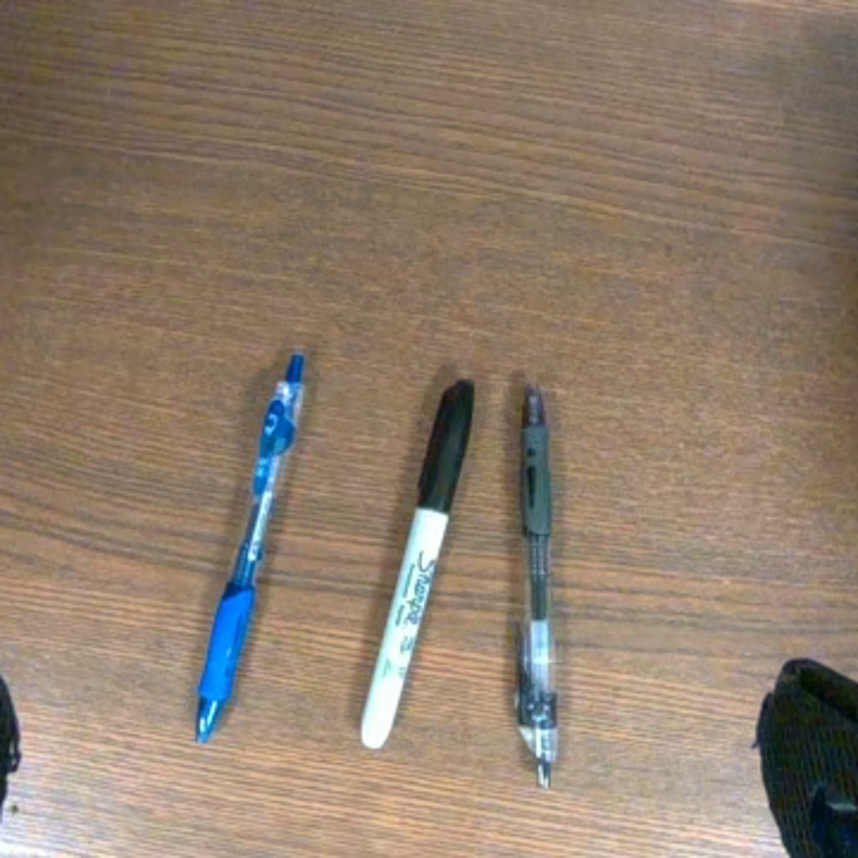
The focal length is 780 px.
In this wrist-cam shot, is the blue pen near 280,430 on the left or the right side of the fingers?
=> left
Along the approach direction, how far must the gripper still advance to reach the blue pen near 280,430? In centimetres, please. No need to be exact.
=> approx. 19 cm
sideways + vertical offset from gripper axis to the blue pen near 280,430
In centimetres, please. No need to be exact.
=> left by 4 cm; down by 5 cm
